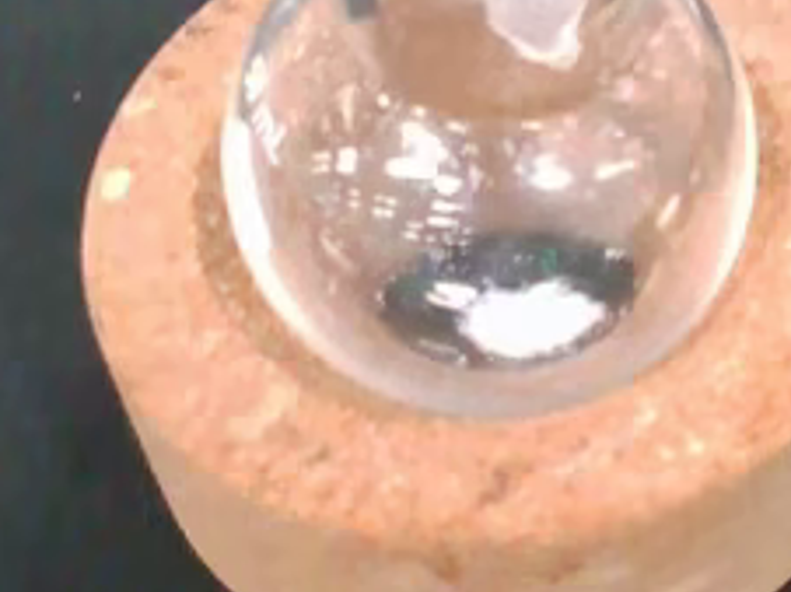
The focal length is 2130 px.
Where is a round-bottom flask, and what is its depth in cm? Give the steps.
Position in the image: (488, 141)
Opposite edges: (278, 0), (698, 0)
Span in pixels = 698 - 278 = 420 px
Actual span ≈ 3.7 cm
Distance from the camera = focal length * actual span / span in pixels = 2130 * 3.7 / 420 = 18.8 cm
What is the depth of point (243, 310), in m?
0.193
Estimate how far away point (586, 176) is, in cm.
18.5
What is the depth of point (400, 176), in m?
0.184
